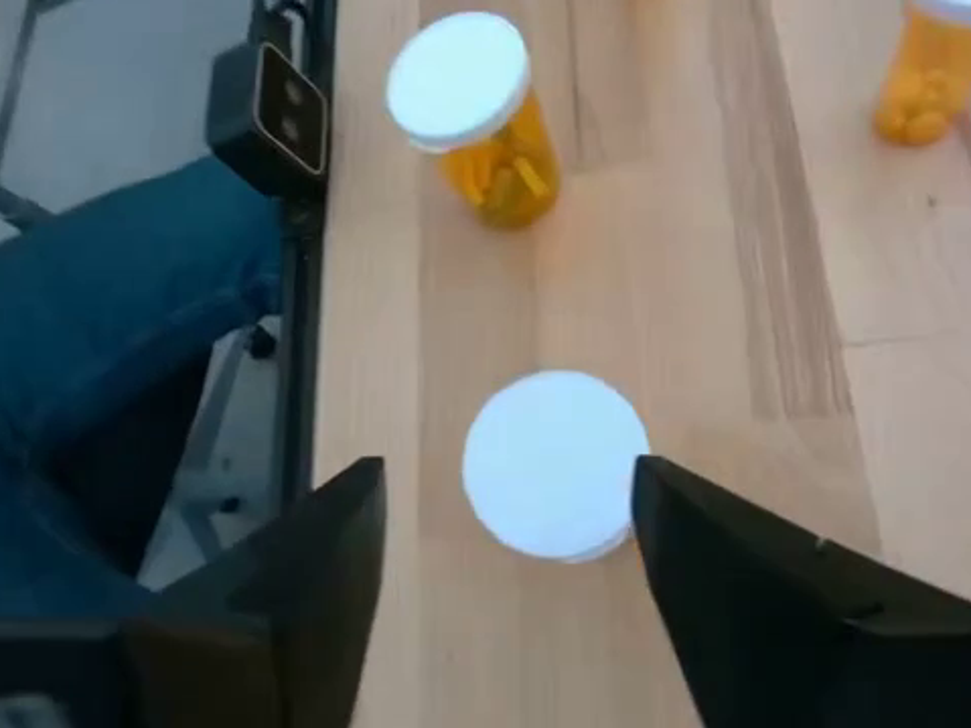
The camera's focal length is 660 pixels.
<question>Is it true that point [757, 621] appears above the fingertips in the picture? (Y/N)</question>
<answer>N.</answer>
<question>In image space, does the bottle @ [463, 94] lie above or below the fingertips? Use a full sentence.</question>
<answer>The bottle @ [463, 94] appears above the fingertips in the 2D image.</answer>
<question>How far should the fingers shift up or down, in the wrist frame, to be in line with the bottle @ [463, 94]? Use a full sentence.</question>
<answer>Looking through the wrist camera, the vertical separation between the gripper's forward line and the bottle @ [463, 94] is 64 millimeters up.</answer>
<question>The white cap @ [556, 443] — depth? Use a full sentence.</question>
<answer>The camera sees the white cap @ [556, 443] at a depth of 156 millimeters.</answer>
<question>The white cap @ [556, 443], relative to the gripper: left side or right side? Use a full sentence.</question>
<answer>Relative to my fingers, the white cap @ [556, 443] is on my right.</answer>
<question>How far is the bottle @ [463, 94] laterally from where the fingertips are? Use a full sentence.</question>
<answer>With respect to the gripper tips, the lateral displacement of the bottle @ [463, 94] is 6 millimeters to the left.</answer>
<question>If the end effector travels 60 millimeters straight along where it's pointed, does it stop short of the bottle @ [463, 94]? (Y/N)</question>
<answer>Y</answer>
